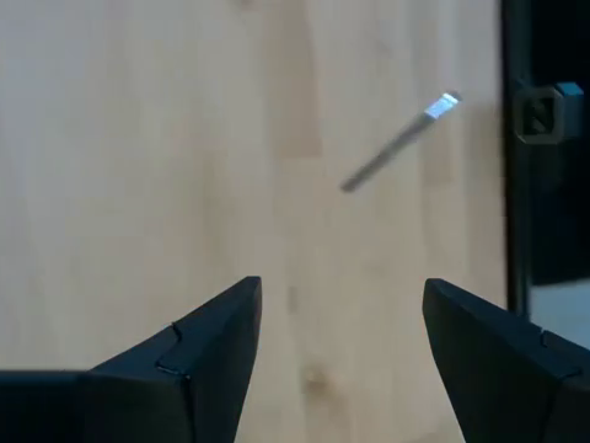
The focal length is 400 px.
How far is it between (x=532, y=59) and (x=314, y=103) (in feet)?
0.747

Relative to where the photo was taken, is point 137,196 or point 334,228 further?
point 334,228

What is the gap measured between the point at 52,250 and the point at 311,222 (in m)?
0.204

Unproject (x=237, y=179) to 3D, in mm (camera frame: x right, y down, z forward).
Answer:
(-47, -35, 329)

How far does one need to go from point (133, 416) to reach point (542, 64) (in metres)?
0.461

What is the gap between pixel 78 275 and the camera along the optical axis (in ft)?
1.010

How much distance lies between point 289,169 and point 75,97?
0.168 metres

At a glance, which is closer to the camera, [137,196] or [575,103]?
[137,196]

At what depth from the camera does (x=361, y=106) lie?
348 mm

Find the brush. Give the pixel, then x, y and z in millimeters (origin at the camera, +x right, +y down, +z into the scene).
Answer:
[401, 143], at (98, -71, 362)

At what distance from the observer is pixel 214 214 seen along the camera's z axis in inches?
12.91

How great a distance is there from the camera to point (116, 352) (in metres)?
0.322

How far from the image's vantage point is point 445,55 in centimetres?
36.3

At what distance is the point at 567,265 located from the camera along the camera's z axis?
16.76 inches

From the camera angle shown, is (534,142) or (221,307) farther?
(534,142)

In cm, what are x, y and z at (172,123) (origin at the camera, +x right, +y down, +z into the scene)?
(-9.5, -7.6, 31.2)

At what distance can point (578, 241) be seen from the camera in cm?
42.1

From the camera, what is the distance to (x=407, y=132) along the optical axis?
1.189 feet
